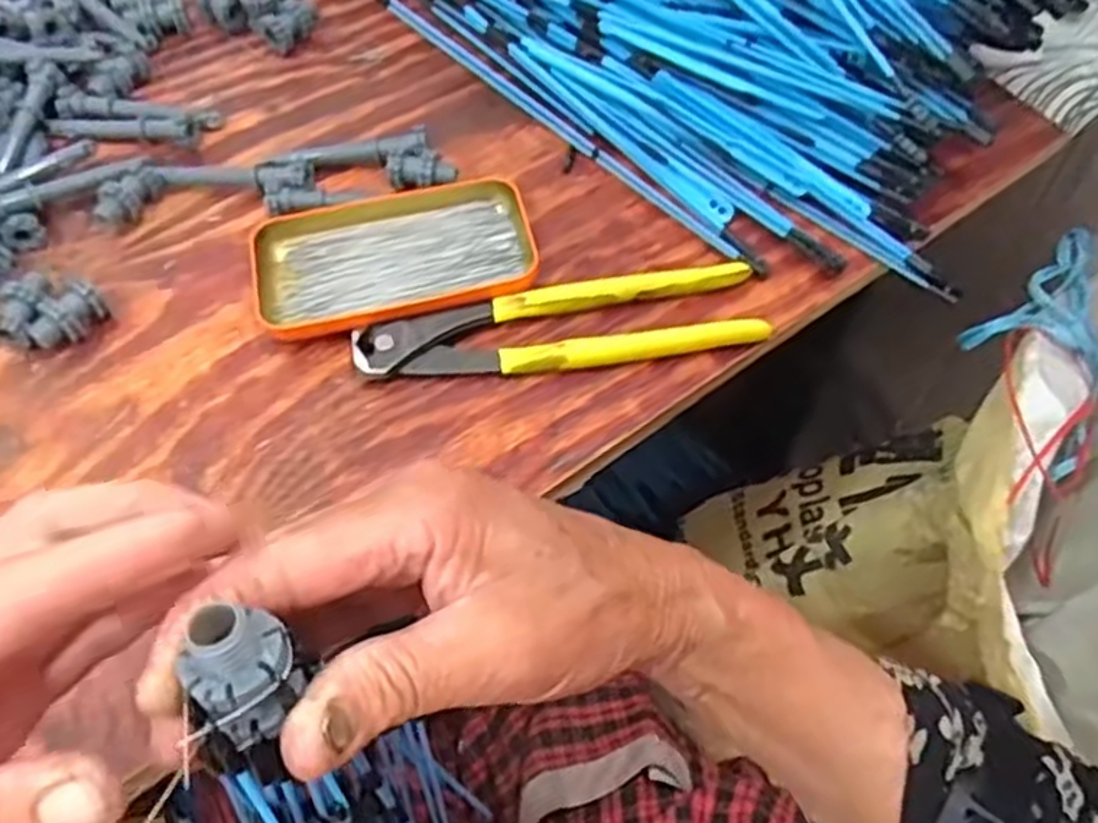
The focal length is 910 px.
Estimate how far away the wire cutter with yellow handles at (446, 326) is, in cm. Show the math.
Endpoints: (355, 364), (753, 273)
Actual size ≈ 20.4 cm
Apparent size = √((753 − 355)² + (364 − 273)²) = 408 px
Distance = focal length × actual size / apparent size = 910 × 20.4 / 408 = 45.5 cm
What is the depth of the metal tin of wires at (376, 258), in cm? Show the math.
Endpoints: (253, 288), (532, 229)
Actual size ≈ 15.0 cm
Apparent size = √((532 − 253)² + (288 − 229)²) = 285 px
Distance = focal length × actual size / apparent size = 910 × 15.0 / 285 = 47.9 cm
